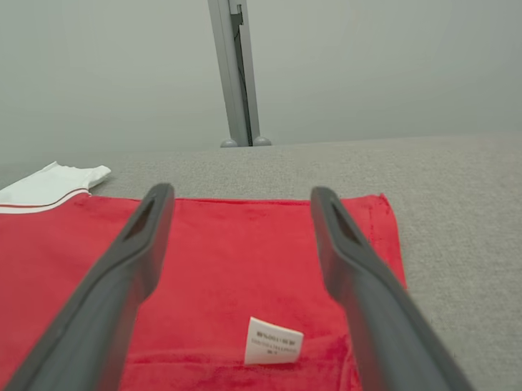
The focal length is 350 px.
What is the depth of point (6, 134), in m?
0.816
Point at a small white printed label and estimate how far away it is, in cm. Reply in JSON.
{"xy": [274, 342], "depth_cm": 16.7}
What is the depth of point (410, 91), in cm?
64.8
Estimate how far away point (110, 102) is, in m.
0.740
